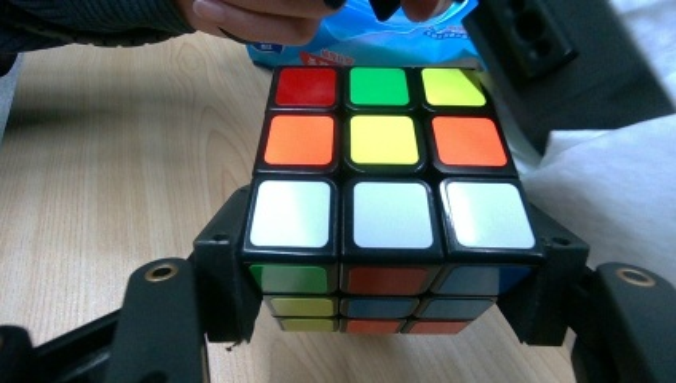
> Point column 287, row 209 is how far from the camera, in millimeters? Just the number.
62
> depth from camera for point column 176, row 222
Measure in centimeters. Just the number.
18.8
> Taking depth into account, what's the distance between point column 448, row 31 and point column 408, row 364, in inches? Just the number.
7.8
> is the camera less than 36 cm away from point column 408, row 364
Yep
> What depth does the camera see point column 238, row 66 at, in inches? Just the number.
11.5
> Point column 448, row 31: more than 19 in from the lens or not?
Nope
